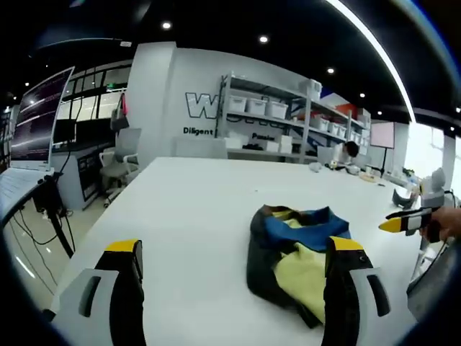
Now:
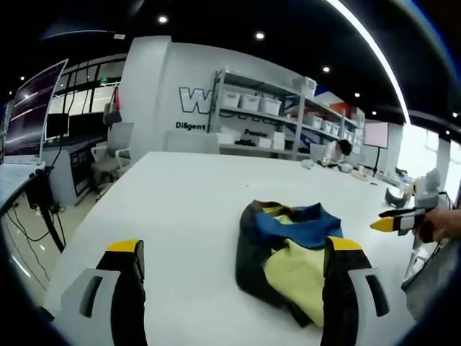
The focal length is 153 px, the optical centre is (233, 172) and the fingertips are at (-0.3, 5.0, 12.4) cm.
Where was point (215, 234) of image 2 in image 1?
[223, 239]
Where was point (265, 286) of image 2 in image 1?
[277, 289]
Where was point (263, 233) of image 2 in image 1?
[273, 237]
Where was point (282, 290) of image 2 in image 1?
[292, 293]
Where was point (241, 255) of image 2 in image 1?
[252, 259]
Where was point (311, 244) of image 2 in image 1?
[320, 247]
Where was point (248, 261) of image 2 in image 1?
[258, 264]
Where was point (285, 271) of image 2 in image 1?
[295, 274]
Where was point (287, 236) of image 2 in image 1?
[296, 240]
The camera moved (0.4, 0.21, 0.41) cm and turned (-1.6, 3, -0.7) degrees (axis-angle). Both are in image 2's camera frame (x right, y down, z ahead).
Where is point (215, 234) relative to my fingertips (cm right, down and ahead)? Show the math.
In image 1: (223, 239)
Lens distortion: small
Without the rotation = (223, 239) rotated by (1.6, -3, 0.7) degrees = (214, 234)
Parallax in x = 214 − 215 = -1 px, too small to triangulate
Depth by eye ≈ 28.7 cm
Right of the camera ≈ -3.8 cm
Down from the camera ≈ 12.4 cm
From the fingertips = (right, down, depth) − fingertips = (-3.8, 12.4, 28.7) − (-0.3, 5.0, 12.4) = (-3.5, 7.4, 16.3) cm
Between the fingers? no
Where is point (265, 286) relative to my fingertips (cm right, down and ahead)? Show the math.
In image 1: (277, 289)
Lens distortion: too large to triangulate
Depth by eye ≈ 15.7 cm
Right of the camera ≈ 4.2 cm
Down from the camera ≈ 14.9 cm
From the fingertips = (right, down, depth) − fingertips = (4.2, 14.9, 15.7) − (-0.3, 5.0, 12.4) = (4.5, 9.9, 3.3) cm
Between the fingers? no
